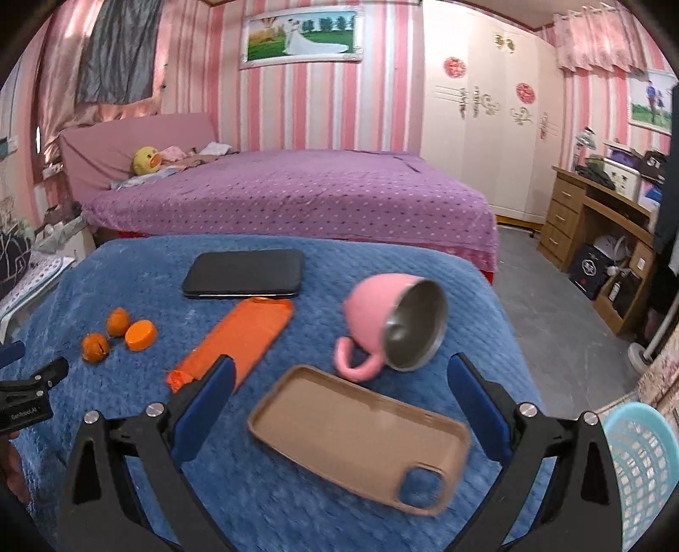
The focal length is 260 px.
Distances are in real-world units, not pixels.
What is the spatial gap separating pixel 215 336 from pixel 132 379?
0.10 meters

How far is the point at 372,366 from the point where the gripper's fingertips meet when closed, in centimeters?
7.6

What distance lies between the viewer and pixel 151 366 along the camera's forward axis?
196mm

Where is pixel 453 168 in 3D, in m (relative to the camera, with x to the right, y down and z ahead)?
(1.007, -0.979, 2.018)

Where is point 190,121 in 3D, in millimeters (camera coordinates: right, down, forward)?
(-1546, -1624, 2016)

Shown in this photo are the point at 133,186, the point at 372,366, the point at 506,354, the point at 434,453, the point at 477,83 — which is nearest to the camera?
the point at 434,453

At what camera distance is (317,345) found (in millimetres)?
238

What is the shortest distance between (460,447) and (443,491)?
0.115ft

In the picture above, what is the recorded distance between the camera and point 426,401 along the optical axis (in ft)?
0.59

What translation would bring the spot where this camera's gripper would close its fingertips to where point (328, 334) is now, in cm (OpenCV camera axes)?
(-1.3, 1.8, 12.2)

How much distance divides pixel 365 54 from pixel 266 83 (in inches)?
43.77

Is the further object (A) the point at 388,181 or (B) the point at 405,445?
(A) the point at 388,181

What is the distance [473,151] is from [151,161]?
262.8 centimetres

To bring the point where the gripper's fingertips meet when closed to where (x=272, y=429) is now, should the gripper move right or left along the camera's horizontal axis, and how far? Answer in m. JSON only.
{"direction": "left", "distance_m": 0.050}

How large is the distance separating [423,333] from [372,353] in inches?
2.47

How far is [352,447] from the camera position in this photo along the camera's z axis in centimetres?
15.2

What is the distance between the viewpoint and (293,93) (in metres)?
2.25

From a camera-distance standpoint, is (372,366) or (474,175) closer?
(372,366)

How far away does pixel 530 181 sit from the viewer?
1.95 m

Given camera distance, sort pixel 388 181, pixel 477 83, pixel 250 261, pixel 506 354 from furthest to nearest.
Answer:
pixel 477 83
pixel 388 181
pixel 250 261
pixel 506 354

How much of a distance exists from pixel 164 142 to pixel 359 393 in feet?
8.20

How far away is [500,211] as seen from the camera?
2149 millimetres

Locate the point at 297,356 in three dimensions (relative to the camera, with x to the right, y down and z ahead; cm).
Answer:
(-3.8, 7.0, 22.5)

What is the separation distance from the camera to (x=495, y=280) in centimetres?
132.3

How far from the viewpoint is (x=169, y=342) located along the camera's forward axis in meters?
0.23

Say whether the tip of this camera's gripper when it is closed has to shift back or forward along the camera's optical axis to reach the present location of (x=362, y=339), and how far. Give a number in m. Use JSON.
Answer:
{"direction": "forward", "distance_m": 0.076}

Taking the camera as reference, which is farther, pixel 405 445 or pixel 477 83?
pixel 477 83
